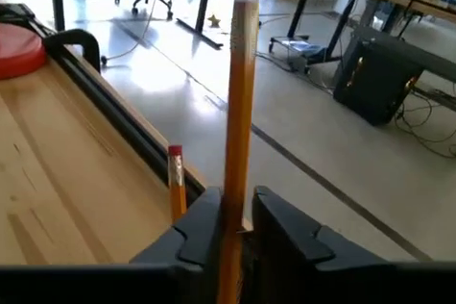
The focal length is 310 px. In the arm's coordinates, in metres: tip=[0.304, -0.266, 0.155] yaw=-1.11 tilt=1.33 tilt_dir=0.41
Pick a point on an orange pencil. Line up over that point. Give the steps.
Orange pencil: pixel (236, 107)
Where the gripper would land: (242, 199)
Error right in the image ≈ -0.010 m
Error up in the image ≈ 0.005 m
Image right, in the arm's axes = (cos(yaw), sin(yaw)) = (cos(-1.11), sin(-1.11)) = (0.445, -0.896)
Image up, in the arm's axes = (-sin(yaw), cos(yaw)) = (0.896, 0.445)
Move = error right × image right + error up × image up = -0.010 × (0.445, -0.896) + 0.005 × (0.896, 0.445) = (0.000, 0.011) m
Target = tip + move = (0.304, -0.266) + (0.000, 0.011) = (0.304, -0.255) m
Distance to move = √(0.000² + 0.011²) = 0.011 m
Lined up before the move (within 0.02 m)? 0.011 < 0.02, so yes
